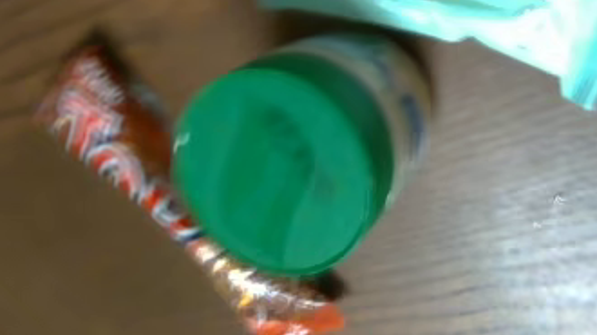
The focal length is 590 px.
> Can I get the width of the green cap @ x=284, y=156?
6.7 centimetres
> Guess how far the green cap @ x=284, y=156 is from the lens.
16.9 centimetres
